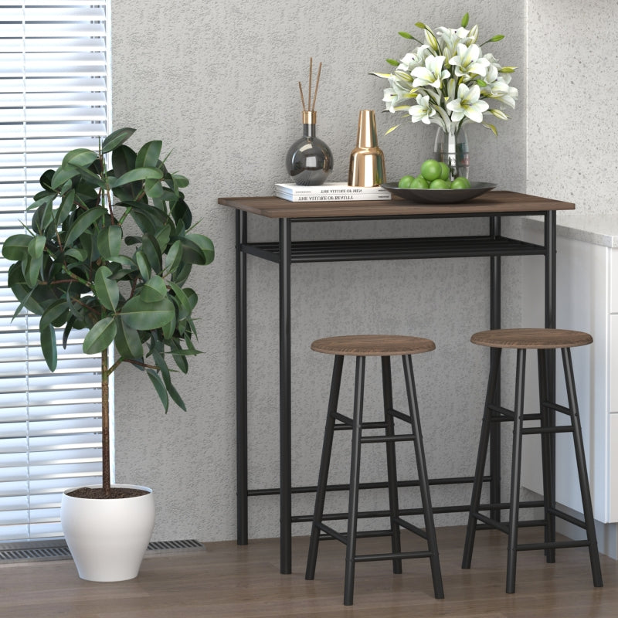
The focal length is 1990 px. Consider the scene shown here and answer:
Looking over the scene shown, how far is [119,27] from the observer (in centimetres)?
578

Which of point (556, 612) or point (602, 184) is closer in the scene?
point (556, 612)

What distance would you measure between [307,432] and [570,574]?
1081mm

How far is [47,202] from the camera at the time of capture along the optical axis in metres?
5.14

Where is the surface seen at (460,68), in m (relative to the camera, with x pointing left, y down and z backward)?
(-0.44, -0.70, -5.83)

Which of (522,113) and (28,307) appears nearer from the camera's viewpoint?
(28,307)

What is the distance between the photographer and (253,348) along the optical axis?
6.09m

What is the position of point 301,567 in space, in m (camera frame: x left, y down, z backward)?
(0.02, 0.73, -5.61)

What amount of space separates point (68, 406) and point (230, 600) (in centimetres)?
109

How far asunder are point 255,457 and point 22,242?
130 centimetres

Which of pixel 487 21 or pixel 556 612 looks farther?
pixel 487 21

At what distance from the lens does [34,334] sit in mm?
5907

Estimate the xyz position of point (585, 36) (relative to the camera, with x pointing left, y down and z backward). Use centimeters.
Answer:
(-88, -87, -638)

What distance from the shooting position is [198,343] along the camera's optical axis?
19.7ft

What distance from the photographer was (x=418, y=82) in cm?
581

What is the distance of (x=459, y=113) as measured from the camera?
583 centimetres

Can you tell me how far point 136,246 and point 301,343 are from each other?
64cm

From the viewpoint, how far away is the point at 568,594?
5.18 metres

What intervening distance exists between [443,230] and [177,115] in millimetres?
987

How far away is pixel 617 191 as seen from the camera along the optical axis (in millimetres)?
6559

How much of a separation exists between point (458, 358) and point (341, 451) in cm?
50
